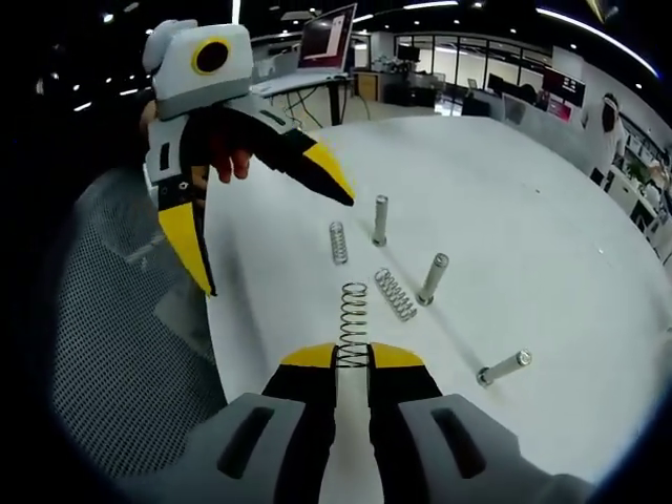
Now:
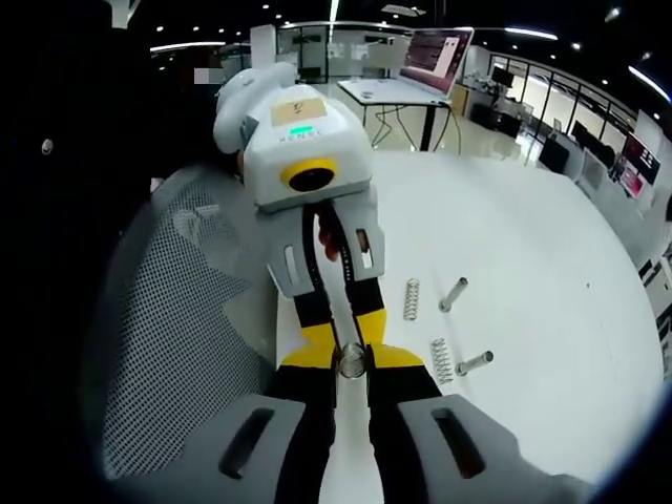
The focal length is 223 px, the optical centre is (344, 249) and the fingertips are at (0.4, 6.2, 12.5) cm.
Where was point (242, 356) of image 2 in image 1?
[183, 358]
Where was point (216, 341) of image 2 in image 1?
[152, 344]
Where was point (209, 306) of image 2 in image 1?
[139, 309]
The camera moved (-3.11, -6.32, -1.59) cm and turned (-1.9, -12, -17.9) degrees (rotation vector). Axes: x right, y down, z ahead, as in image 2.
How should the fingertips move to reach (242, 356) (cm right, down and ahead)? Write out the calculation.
In image 1: (183, 358)
Lens distortion: too large to triangulate
Depth by eye ≈ 20.2 cm
Right of the camera ≈ -11.1 cm
Down from the camera ≈ 11.5 cm
Offset = (right, down, depth) - fingertips = (-11.1, 11.5, 20.2) - (0.4, 6.2, 12.5) = (-11.5, 5.3, 7.7) cm
Is that point where the fingertips would close? no
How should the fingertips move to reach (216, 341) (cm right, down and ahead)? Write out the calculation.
In image 1: (152, 344)
Lens distortion: too large to triangulate
Depth by eye ≈ 17.9 cm
Right of the camera ≈ -12.5 cm
Down from the camera ≈ 9.0 cm
Offset = (right, down, depth) - fingertips = (-12.5, 9.0, 17.9) - (0.4, 6.2, 12.5) = (-12.9, 2.8, 5.4) cm
Is that point where the fingertips would close? no
